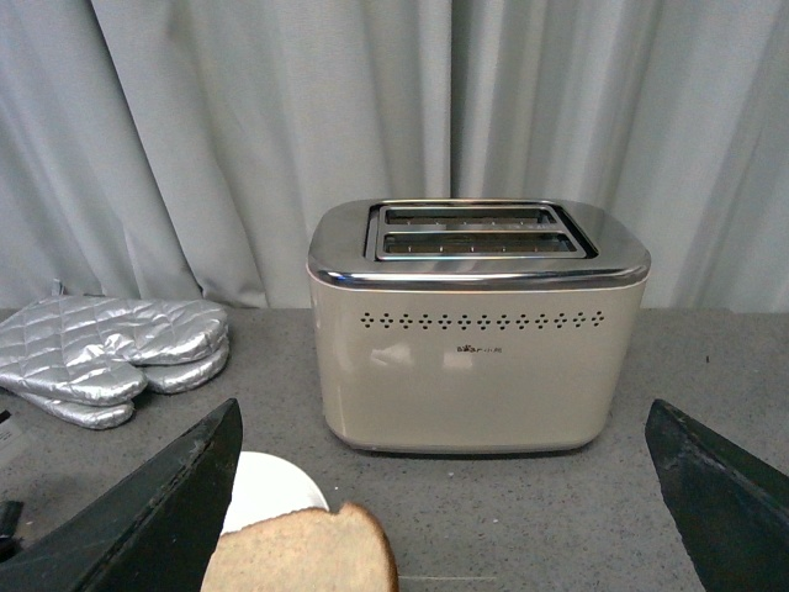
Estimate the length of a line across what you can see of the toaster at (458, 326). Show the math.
Real span: about 22.9 cm
Edges: (314, 326), (631, 326)
Apparent span = 631 - 314 = 317 px
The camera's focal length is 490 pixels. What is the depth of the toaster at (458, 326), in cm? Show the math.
Depth = focal length * real span / apparent span = 490 * 22.9 / 317 = 35.4 cm
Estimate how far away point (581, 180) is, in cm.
55.5
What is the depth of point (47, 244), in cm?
58.8
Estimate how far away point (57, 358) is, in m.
0.485
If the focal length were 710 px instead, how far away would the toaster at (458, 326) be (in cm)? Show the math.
Depth = focal length * real span / apparent span = 710 * 22.9 / 317 = 51.3 cm
